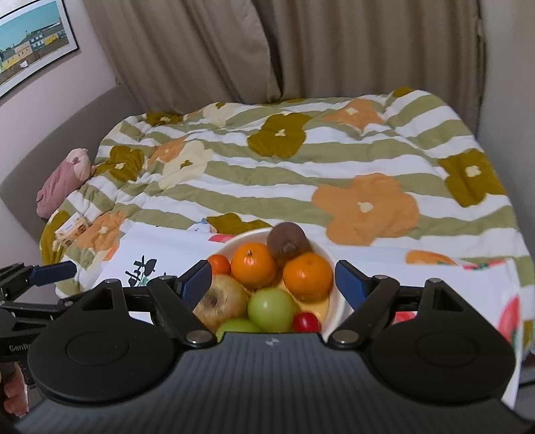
**Estimate the real-world distance between the brown kiwi at (288, 244) and the pink plush toy at (64, 180). In inches, please. Number only.**
45.8

**How wide is the brown kiwi where the fingers would close on it, in inches? Number only.**
1.9

**ok so the small red fruit and the small box, which one is further away from the camera in this shot**
small box

**Tell me which of the pink plush toy and the brown kiwi sits nearer to the lens.**
brown kiwi

